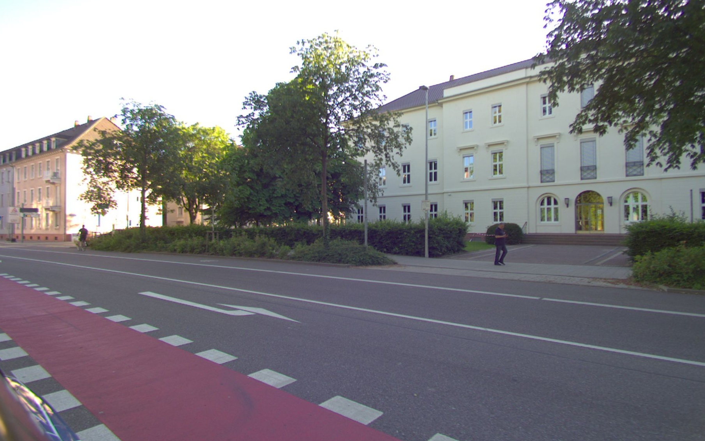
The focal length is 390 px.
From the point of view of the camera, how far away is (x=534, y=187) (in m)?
31.3

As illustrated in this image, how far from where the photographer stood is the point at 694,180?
24.9 metres

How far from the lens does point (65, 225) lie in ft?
157

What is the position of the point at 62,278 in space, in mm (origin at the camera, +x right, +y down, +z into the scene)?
(-8802, 1702, 11726)

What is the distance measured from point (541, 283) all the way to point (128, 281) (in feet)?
37.3

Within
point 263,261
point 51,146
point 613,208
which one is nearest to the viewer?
point 263,261

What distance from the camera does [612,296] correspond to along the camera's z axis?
843 centimetres

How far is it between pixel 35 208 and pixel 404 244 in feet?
186

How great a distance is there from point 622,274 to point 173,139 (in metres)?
26.1

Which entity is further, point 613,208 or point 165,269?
point 613,208

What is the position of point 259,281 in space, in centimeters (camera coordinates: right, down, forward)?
(-259, 166, 1078)

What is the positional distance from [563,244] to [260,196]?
73.1ft

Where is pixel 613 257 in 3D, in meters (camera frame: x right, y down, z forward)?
(12.45, 1.73, 18.64)

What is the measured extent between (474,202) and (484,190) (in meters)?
1.35

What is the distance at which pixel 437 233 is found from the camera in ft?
65.1

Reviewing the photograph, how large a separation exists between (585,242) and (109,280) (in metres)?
27.4

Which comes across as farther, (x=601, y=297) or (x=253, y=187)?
(x=253, y=187)

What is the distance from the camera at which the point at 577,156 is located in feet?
96.3

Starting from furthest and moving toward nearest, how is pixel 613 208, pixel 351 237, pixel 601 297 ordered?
pixel 613 208 → pixel 351 237 → pixel 601 297

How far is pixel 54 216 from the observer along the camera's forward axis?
4974 centimetres

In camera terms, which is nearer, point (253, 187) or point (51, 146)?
point (253, 187)

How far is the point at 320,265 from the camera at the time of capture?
16.1 meters

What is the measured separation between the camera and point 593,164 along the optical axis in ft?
94.2
